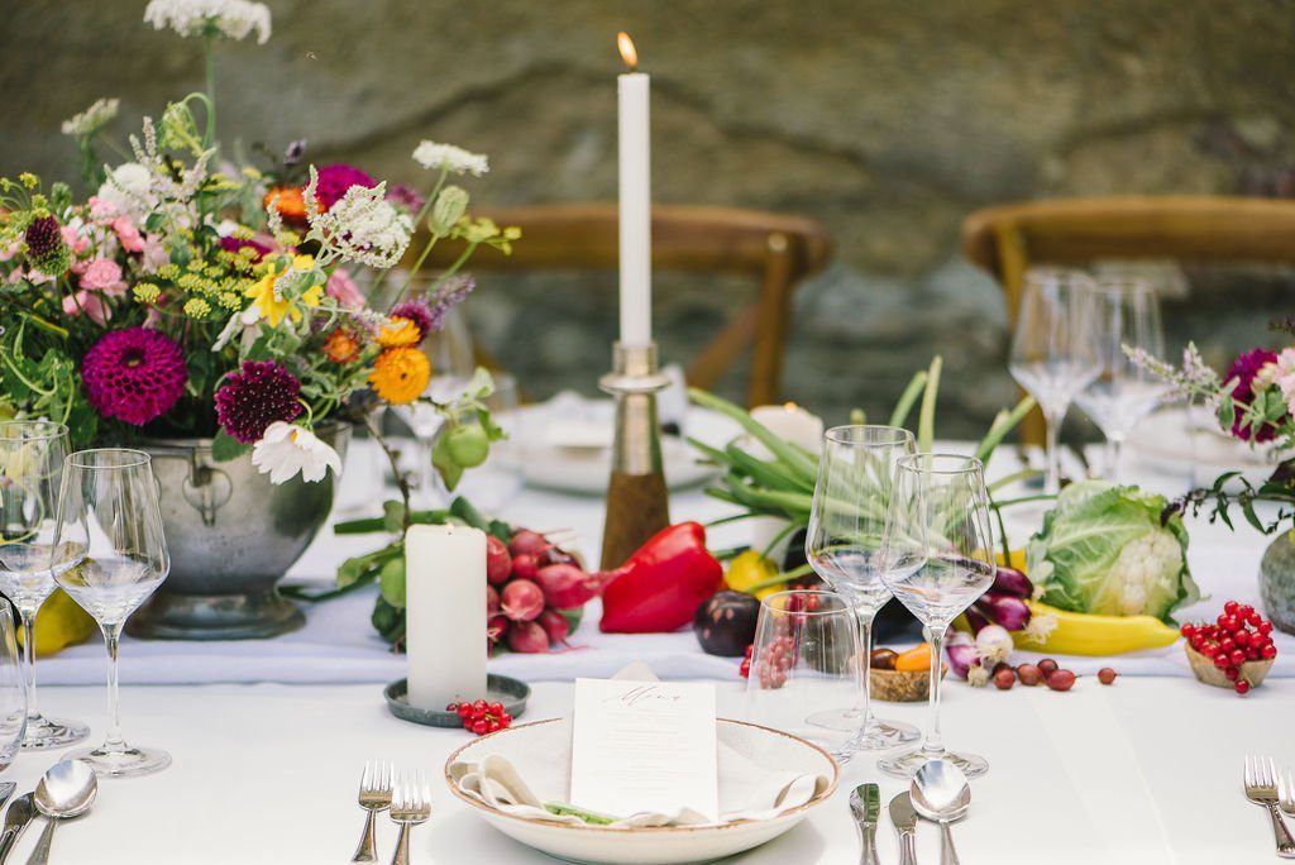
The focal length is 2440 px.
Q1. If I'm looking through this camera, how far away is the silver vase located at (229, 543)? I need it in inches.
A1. 73.4in, roughly.

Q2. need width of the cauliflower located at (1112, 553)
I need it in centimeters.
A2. I'd put it at 12.6cm.

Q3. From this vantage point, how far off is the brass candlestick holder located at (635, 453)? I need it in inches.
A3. I'd estimate 80.3in.

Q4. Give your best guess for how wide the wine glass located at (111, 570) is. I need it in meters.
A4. That'd be about 0.077m.

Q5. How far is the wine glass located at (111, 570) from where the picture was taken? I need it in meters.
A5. The wine glass located at (111, 570) sits about 1.643m away.

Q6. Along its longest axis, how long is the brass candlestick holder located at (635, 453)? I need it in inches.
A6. Approximately 7.2in.

